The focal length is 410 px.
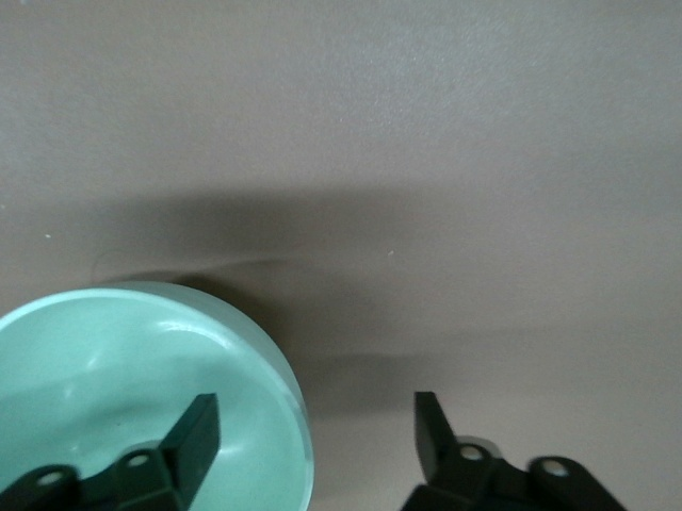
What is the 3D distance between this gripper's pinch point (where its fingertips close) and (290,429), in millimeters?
26

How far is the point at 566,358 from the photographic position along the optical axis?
0.192 m

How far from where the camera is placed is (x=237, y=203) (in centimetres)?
17.7

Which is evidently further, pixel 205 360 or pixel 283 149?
pixel 205 360

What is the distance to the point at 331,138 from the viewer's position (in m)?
0.168

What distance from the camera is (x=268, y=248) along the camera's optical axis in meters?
0.182

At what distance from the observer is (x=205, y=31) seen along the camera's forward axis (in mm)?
159

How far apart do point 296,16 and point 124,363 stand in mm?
167

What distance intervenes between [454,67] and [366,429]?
16.9cm

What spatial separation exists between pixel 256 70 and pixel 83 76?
70 millimetres

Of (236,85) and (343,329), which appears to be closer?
(236,85)

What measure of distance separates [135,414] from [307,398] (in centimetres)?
8.2

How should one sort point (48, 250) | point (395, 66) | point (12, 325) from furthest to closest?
point (48, 250)
point (395, 66)
point (12, 325)

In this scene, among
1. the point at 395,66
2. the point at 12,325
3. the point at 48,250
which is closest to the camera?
the point at 12,325

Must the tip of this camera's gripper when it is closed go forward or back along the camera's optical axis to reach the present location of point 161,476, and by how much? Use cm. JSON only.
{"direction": "back", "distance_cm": 6.2}

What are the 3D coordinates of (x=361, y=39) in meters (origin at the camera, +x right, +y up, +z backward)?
(0.007, 0.084, -0.158)

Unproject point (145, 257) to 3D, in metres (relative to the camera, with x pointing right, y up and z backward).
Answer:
(-0.089, 0.000, -0.184)

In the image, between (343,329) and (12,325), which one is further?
(343,329)

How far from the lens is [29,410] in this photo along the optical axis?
0.554 ft

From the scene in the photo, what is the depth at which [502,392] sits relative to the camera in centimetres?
19.7

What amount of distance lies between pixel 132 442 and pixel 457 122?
0.208 metres

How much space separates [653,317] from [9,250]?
11.56 inches

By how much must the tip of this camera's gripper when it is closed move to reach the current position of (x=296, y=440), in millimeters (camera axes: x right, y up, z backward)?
(-8, -15, -4)

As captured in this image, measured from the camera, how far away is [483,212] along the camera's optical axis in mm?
175

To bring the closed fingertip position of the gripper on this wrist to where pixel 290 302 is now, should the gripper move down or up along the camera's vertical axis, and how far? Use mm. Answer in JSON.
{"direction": "up", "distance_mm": 39}

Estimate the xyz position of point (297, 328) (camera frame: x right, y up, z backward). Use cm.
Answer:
(-2.1, -3.3, -19.1)

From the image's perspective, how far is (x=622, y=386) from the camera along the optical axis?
0.639ft
